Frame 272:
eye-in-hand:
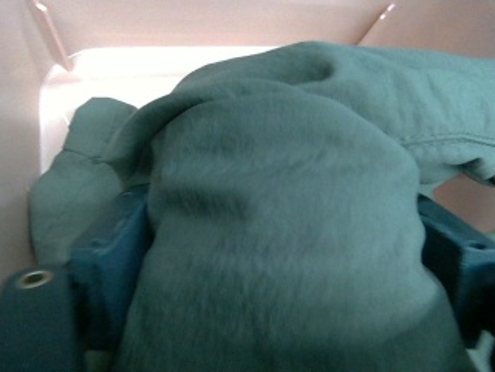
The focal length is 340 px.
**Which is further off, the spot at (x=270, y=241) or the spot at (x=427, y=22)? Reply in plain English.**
The spot at (x=427, y=22) is further away.

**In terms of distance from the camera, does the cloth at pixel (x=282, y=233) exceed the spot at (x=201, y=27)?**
nope

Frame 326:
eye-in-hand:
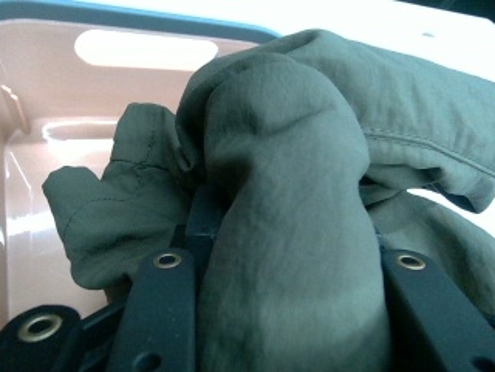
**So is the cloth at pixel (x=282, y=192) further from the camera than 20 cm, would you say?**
nope

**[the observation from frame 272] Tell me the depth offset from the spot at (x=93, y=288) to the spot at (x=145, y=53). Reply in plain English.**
10.5 cm more distance.

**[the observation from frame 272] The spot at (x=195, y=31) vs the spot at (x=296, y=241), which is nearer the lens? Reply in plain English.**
Looks like the spot at (x=296, y=241).

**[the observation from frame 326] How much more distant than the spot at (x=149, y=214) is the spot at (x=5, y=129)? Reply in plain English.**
It's 8.4 cm farther away.

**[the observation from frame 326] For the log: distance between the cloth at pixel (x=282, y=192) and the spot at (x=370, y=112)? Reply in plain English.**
About 5.0 cm apart.

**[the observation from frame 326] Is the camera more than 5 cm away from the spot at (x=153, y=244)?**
yep

